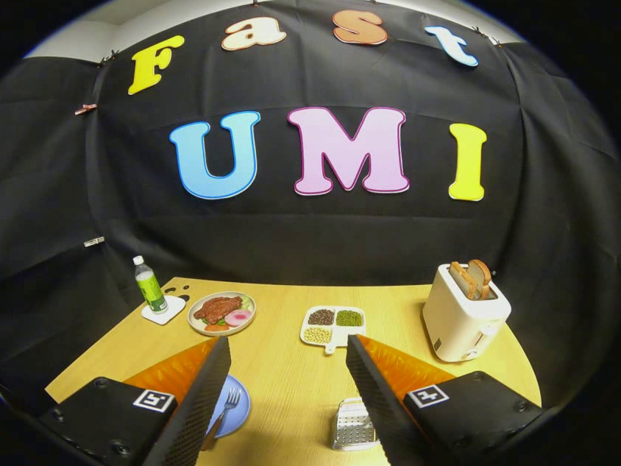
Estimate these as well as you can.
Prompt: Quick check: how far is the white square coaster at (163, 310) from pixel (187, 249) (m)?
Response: They're about 0.309 m apart.

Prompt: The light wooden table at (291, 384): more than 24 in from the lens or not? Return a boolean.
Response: False

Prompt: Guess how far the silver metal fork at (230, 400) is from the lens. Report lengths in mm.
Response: About 336 mm.

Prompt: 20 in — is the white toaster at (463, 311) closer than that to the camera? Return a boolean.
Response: True

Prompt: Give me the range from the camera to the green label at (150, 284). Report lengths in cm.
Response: Maybe 60.1 cm.

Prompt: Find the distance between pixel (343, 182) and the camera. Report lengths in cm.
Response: It's roughly 70.9 cm from the lens.

